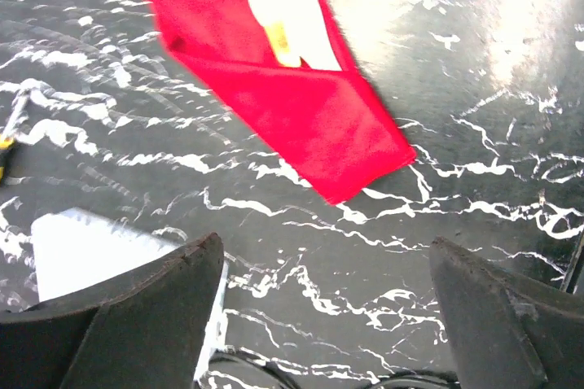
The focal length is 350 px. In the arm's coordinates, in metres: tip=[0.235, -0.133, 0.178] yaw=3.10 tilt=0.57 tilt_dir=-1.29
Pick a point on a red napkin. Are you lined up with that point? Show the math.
Red napkin: pixel (313, 110)
Where the gripper would land: (361, 164)
Error right in the image ≈ -0.039 m
Error up in the image ≈ 0.040 m
Image right, in the arm's axes = (cos(yaw), sin(yaw)) = (cos(3.10), sin(3.10)) = (-0.999, 0.042)
Image up, in the arm's axes = (-sin(yaw), cos(yaw)) = (-0.042, -0.999)
Move = error right × image right + error up × image up = -0.039 × (-0.999, 0.042) + 0.040 × (-0.042, -0.999) = (0.037, -0.042) m
New position = tip + move = (0.235, -0.133) + (0.037, -0.042) = (0.272, -0.175) m
Distance to move = √(0.037² + (-0.042)²) = 0.056 m
Lined up (within 0.02 m)? 0.056 ≥ 0.02, so no
